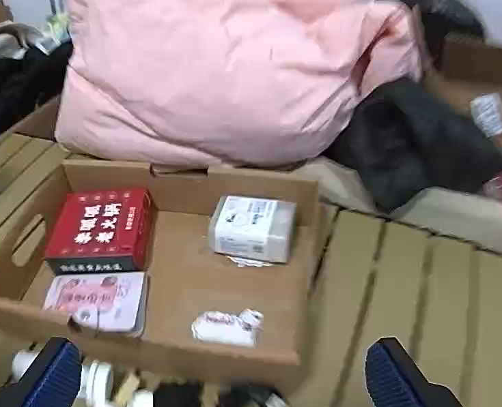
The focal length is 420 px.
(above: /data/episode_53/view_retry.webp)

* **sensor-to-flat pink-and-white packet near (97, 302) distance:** 0.387 m
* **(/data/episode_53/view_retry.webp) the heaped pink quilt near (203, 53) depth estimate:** 0.454 m
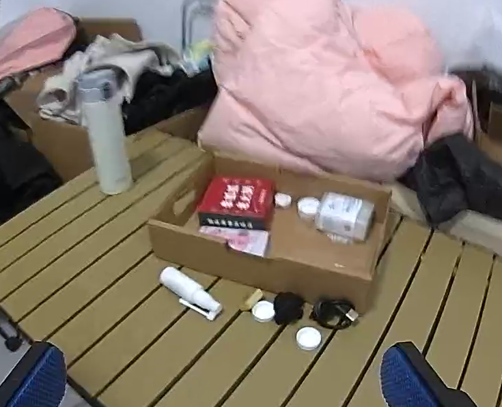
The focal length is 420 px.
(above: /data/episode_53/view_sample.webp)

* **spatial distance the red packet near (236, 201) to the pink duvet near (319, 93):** 0.231 m
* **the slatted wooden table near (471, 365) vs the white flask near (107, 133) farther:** the white flask
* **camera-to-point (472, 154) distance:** 0.626 m
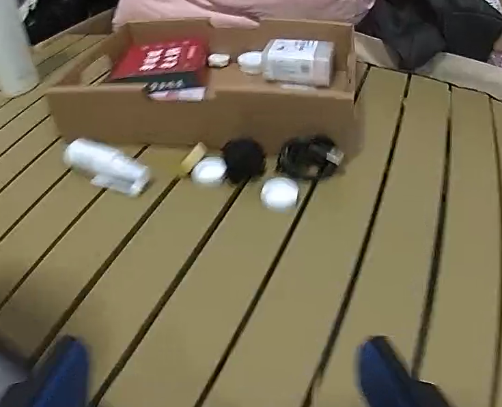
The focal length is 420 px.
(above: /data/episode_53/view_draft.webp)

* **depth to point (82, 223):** 0.342 m
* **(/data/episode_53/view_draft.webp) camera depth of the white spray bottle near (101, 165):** 0.370 m
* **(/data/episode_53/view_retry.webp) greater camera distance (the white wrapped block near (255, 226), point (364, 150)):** point (364, 150)
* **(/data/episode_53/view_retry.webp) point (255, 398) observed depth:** 0.309 m
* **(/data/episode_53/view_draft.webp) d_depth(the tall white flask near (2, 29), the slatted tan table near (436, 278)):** 0.183 m
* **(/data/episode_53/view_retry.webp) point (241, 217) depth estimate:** 0.430 m
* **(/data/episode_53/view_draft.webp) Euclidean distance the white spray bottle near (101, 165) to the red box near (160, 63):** 0.191 m
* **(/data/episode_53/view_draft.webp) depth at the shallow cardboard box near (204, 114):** 0.378 m
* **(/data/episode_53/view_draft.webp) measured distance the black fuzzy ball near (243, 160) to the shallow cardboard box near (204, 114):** 0.059 m
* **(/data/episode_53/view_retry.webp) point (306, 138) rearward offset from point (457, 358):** 0.134 m
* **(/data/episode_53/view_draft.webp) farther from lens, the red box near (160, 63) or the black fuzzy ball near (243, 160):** the red box
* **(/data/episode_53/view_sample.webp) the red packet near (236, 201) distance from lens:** 0.661 m
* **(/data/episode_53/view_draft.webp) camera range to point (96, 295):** 0.287 m
